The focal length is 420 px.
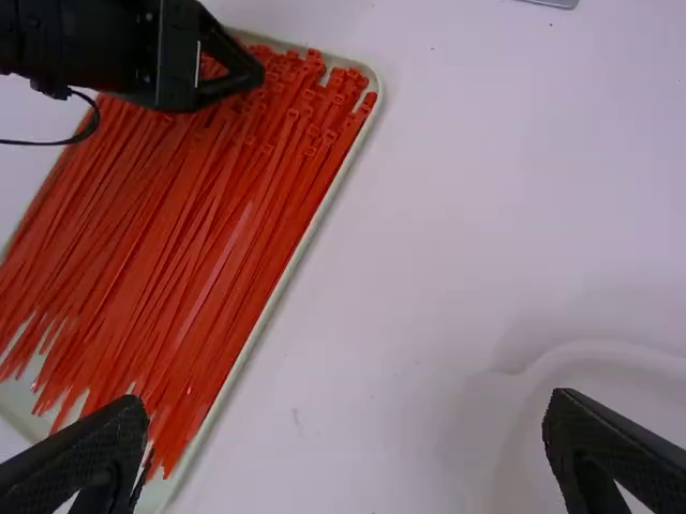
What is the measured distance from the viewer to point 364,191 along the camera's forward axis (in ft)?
1.013

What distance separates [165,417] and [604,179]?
337 millimetres

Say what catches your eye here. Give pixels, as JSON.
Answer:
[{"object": "clear container", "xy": [557, 353]}]

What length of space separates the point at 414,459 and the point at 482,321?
9.5 centimetres

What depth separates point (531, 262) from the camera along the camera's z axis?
0.267 m

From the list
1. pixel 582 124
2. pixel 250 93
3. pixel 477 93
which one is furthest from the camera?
pixel 250 93

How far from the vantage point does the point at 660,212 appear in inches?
10.02

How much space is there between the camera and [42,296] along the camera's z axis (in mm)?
355

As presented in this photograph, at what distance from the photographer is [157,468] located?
289 millimetres

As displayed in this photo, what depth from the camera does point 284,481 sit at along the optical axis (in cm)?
27.2

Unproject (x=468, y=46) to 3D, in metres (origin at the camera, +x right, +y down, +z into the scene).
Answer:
(0.095, -0.164, 0.318)

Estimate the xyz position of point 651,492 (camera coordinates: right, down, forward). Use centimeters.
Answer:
(4.7, 3.5, 6.4)

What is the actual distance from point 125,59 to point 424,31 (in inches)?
8.72

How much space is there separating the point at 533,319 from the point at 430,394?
7.9cm

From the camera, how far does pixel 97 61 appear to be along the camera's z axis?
0.227 meters

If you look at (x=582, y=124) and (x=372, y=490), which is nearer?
(x=372, y=490)

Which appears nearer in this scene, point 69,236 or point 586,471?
point 586,471

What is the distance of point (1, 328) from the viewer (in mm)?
358
